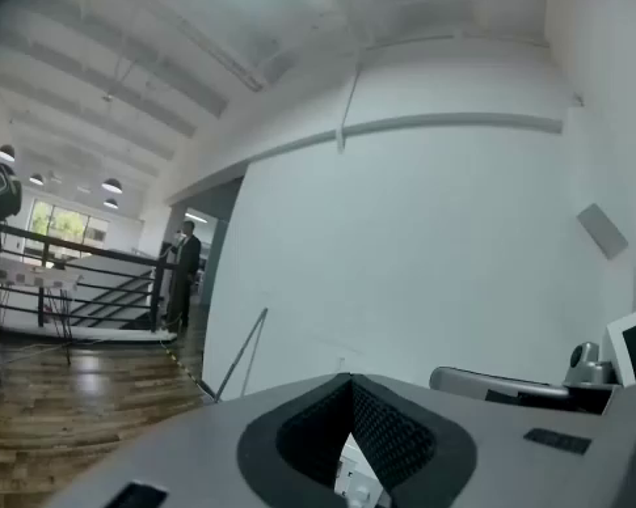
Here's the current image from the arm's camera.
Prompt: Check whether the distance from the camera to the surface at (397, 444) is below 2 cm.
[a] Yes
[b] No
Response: b

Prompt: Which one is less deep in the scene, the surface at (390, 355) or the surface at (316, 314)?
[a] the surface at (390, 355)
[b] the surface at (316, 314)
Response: a

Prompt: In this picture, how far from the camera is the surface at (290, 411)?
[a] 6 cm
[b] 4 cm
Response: a

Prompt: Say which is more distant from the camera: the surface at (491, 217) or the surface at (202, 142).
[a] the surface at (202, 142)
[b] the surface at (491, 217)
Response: a

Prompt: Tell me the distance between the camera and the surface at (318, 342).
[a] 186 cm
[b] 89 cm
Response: b

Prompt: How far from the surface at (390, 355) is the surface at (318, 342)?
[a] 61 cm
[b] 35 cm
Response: b

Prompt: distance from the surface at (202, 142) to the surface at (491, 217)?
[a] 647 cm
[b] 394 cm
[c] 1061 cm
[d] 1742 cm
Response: b

